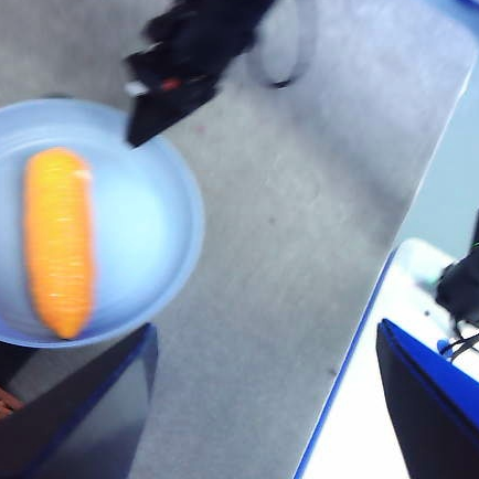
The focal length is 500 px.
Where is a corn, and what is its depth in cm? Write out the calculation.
Location: (59, 237)
Edges: (53, 148), (63, 337)
Size in the image = sqrt((63 - 53)^2 + (337 - 148)^2) = 189 px
Real size ≈ 16.6 cm
Depth = focal length * real size / size in the image = 500 * 16.6 / 189 = 43.9 cm
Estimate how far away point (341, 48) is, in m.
0.722
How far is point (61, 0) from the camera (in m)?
0.610
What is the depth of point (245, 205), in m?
0.537
